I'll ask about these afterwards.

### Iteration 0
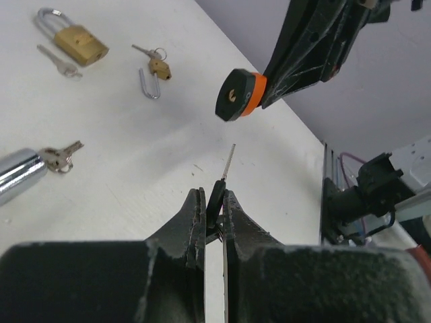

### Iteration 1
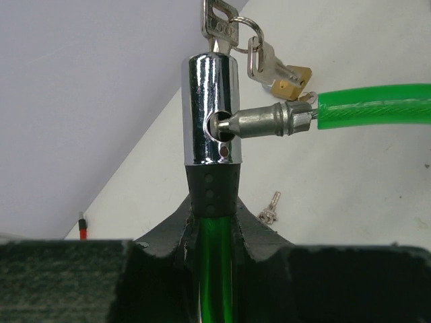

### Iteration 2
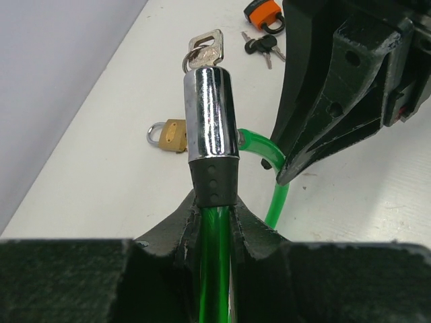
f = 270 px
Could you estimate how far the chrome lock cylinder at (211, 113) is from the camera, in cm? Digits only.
10.6
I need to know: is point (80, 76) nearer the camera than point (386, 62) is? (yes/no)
No
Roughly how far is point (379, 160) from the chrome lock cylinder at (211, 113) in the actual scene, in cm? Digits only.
23.8
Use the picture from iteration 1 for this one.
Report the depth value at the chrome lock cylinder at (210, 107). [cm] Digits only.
10.0
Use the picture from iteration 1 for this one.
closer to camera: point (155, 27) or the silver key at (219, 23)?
silver key at (219, 23)
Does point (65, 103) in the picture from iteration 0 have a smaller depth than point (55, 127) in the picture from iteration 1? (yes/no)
Yes
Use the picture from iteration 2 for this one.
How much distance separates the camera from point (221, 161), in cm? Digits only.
10.4
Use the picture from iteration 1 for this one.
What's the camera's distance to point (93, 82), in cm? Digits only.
53.9
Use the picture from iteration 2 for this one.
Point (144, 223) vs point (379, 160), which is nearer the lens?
point (379, 160)
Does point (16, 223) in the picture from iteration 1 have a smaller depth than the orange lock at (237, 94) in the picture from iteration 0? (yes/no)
No
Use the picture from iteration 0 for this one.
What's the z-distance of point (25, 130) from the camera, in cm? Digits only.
21.5
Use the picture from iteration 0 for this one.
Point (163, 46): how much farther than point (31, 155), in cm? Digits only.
26.2
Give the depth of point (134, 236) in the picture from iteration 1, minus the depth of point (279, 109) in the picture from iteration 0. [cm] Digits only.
-18.8
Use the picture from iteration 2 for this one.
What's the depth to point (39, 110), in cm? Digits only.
50.3
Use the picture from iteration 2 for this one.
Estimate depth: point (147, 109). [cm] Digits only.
44.6
